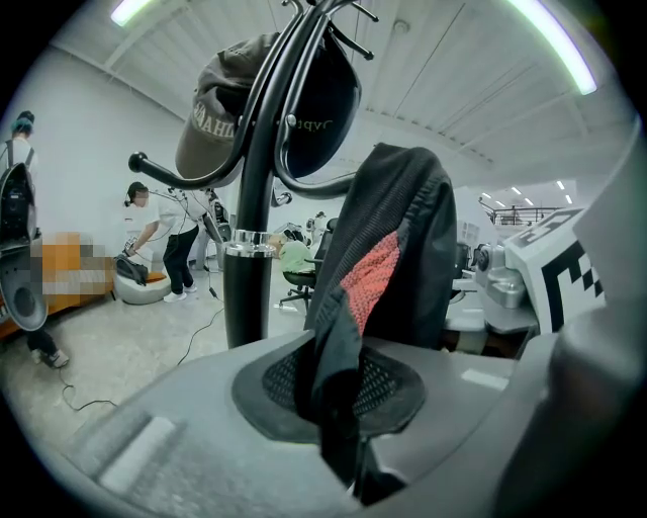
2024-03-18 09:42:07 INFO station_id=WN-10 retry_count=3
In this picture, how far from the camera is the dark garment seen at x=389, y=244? 3.2 inches
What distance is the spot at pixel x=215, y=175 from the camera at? 4.5 inches
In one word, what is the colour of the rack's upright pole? Black
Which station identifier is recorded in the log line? WN-10
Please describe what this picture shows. A wide-angle view shows a black rack with caps hanging on it and a dark cloth item with a red patch in front, while people stand in a bright room behind.
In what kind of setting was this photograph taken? A bright indoor workspace
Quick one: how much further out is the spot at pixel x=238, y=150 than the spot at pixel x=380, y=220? 1.3 inches
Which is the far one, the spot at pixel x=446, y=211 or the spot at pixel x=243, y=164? the spot at pixel x=243, y=164
